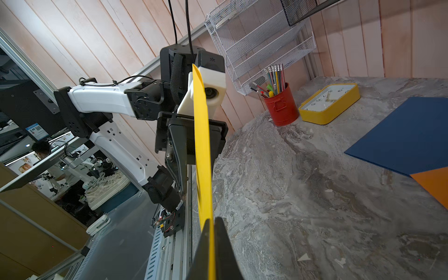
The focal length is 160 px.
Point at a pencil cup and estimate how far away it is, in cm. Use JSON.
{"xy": [280, 104], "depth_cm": 54.0}
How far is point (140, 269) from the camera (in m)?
0.434
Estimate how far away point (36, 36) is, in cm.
60.0
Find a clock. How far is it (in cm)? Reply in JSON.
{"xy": [330, 101], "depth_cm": 46.3}
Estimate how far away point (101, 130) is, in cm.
41.3
